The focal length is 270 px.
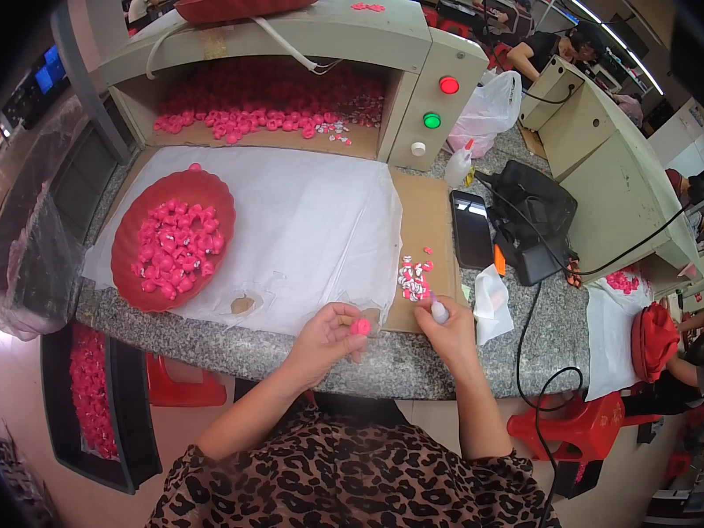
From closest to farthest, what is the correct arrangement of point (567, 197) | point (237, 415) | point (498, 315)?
point (237, 415)
point (498, 315)
point (567, 197)

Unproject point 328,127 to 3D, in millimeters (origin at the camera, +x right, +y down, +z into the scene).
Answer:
(-52, -280, 505)

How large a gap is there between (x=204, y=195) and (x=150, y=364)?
541mm

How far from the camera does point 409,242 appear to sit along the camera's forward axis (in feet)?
1.448

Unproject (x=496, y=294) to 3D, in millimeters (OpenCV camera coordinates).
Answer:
(253, 50, 424)

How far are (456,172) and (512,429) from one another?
126.2 centimetres

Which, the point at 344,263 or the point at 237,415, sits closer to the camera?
the point at 237,415

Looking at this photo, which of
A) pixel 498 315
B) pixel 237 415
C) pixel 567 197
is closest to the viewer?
pixel 237 415

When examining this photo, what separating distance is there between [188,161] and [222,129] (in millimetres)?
95

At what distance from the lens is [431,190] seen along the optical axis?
498 mm

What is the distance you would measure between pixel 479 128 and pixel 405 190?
300 mm

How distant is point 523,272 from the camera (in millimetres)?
445

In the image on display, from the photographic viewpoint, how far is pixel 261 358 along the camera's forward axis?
1.181 ft

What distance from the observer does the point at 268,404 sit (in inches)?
11.43

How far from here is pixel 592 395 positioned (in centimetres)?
38.2

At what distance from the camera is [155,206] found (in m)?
0.397

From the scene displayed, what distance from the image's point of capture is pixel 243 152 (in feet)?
1.555

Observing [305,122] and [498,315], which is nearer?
[498,315]

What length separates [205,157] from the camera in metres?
0.468

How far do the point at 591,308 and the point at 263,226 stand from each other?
2.423ft

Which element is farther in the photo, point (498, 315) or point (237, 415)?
point (498, 315)

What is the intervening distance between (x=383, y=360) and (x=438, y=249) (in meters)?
0.209

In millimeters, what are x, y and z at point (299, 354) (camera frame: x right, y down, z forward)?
(-66, 110, 314)
